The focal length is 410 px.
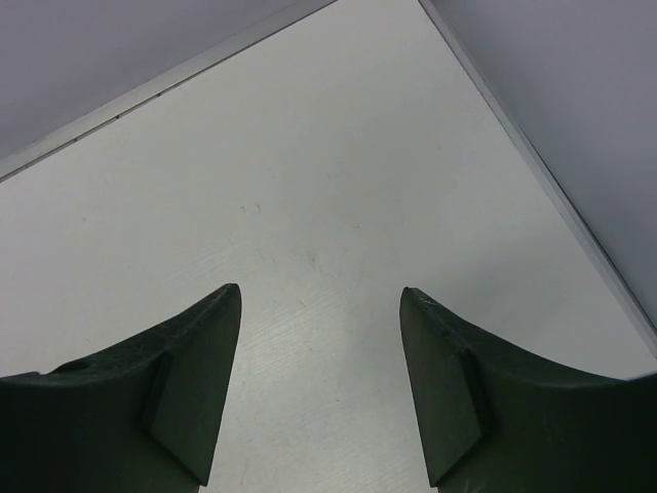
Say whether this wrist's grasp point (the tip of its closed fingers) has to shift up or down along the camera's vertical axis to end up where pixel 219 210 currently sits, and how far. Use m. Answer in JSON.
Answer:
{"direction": "up", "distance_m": 0.056}

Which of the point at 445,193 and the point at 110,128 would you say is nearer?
the point at 445,193

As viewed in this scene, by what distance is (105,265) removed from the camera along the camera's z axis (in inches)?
16.95

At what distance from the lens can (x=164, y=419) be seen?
8.1 cm

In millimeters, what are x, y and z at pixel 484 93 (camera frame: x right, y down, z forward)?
(167, -160, 426)

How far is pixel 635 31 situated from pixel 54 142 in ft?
1.869

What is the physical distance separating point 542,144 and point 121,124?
1.519 ft

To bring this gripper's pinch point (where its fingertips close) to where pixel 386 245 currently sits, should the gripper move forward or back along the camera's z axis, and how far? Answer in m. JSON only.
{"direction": "forward", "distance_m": 0.253}

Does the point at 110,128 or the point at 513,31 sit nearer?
the point at 513,31

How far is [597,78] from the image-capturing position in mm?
326

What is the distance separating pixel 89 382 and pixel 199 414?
51 mm

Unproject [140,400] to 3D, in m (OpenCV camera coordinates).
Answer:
(-0.033, 0.027, 0.070)

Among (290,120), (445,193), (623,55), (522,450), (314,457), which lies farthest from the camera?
(290,120)

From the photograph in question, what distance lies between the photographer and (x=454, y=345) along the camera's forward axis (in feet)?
0.293

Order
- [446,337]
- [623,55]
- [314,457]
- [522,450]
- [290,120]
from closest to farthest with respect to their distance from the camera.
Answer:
[522,450] < [446,337] < [623,55] < [314,457] < [290,120]

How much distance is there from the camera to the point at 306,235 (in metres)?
0.413

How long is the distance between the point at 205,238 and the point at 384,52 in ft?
0.916

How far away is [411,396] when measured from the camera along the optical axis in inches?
14.74

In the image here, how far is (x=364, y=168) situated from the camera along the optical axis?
419mm

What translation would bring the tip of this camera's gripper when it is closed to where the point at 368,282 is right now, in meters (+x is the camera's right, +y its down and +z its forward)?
(0.044, 0.018, 0.248)

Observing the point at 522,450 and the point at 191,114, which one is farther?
the point at 191,114

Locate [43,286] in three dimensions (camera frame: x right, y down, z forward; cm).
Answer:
(-30.7, 4.4, 43.4)

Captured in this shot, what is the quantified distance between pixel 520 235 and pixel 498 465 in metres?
0.361

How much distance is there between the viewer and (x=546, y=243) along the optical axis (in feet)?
1.267

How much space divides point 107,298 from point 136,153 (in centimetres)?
16.2

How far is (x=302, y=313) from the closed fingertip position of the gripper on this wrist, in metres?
0.255

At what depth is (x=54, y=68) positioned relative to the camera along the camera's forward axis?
0.417 m
